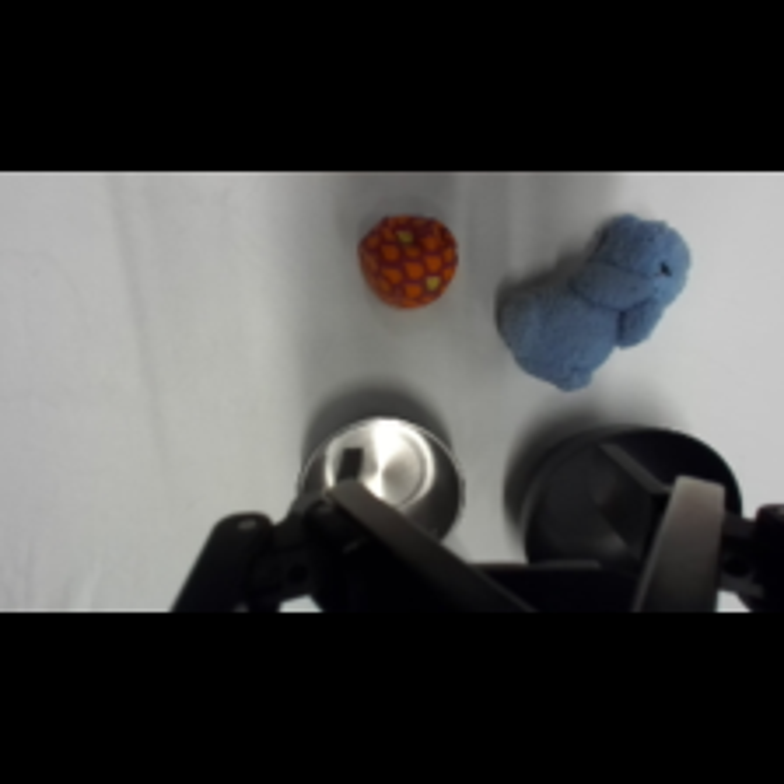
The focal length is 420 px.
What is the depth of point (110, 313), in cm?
33.7
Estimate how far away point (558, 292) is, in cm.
31.3
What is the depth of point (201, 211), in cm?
32.4
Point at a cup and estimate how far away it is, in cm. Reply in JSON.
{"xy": [383, 467], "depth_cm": 37.7}
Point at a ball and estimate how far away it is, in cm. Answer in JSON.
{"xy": [411, 260], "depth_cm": 28.8}
